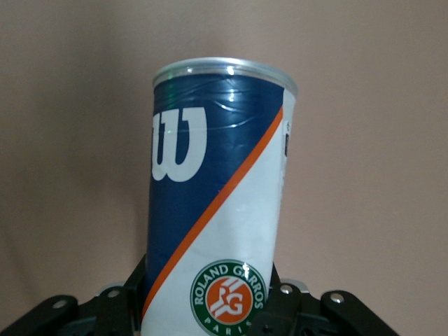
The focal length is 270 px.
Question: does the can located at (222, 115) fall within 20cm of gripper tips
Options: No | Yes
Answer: Yes

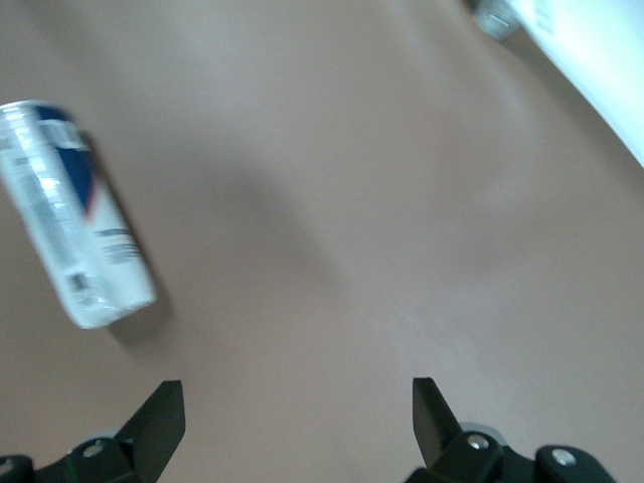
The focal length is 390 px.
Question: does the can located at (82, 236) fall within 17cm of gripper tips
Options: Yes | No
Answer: No

